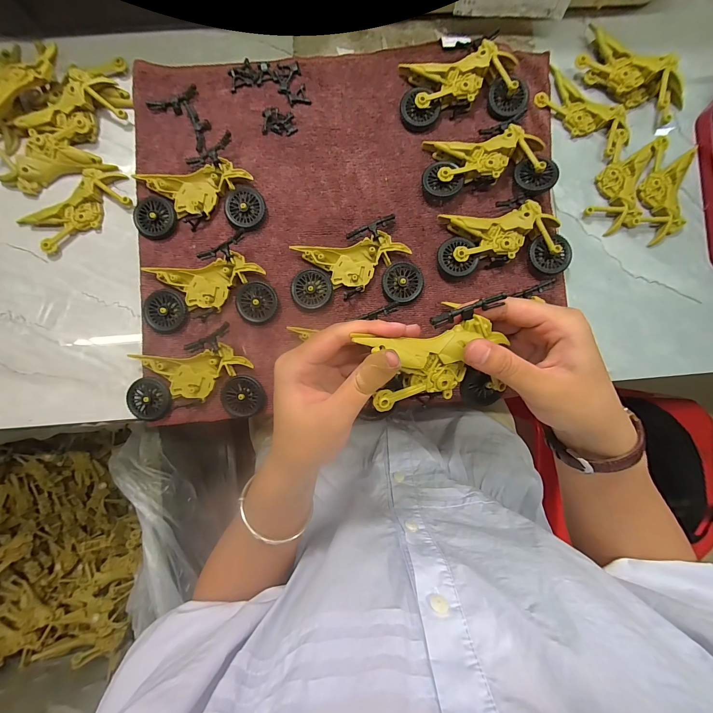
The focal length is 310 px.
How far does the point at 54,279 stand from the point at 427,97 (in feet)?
1.265

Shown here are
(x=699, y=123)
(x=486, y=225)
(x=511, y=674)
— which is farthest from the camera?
(x=699, y=123)

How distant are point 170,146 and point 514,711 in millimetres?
467

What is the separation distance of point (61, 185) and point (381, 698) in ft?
1.528

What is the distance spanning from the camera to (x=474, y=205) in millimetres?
297

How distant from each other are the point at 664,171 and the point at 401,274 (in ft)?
0.897

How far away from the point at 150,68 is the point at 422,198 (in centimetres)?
28.3

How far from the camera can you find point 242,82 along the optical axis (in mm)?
297

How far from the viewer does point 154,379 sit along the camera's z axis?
279 mm

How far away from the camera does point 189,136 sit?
296 mm

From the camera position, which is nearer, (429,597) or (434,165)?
(429,597)

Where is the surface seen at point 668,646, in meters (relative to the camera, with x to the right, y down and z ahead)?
(0.167, 0.155, 0.167)

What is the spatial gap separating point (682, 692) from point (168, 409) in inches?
14.25

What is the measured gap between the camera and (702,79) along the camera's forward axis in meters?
0.304

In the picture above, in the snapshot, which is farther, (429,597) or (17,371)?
(17,371)

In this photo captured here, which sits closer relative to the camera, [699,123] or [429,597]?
[429,597]

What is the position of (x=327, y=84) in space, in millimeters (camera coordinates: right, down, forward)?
(-28, -261, 300)

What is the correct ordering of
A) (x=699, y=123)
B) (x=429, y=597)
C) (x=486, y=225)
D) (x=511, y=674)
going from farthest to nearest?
(x=699, y=123) → (x=486, y=225) → (x=429, y=597) → (x=511, y=674)

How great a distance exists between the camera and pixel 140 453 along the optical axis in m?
0.384

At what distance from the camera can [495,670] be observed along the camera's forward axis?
0.162 m

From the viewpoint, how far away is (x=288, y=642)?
0.181m

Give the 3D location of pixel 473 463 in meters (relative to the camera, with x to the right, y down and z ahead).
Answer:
(0.144, 0.131, 0.382)

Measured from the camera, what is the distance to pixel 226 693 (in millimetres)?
164
